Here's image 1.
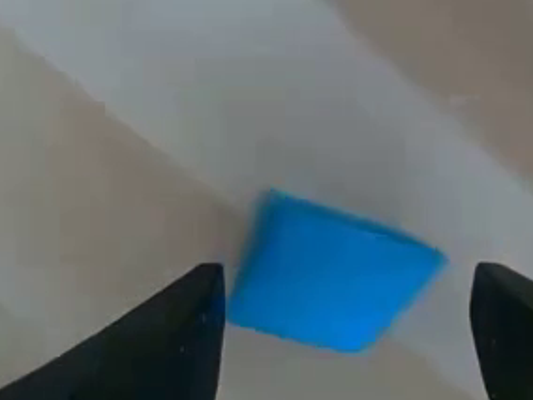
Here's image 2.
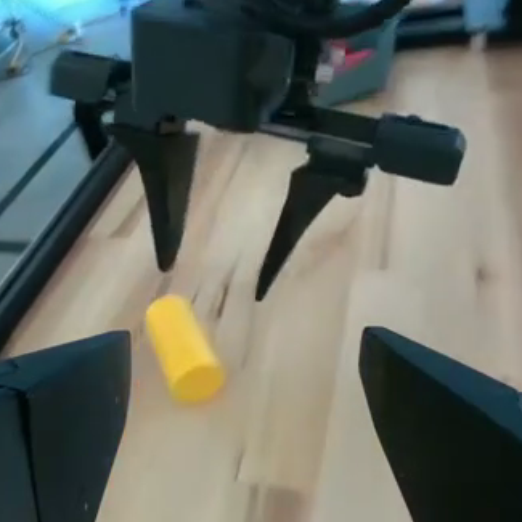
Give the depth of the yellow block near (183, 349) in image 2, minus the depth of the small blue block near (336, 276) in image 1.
0.160 m

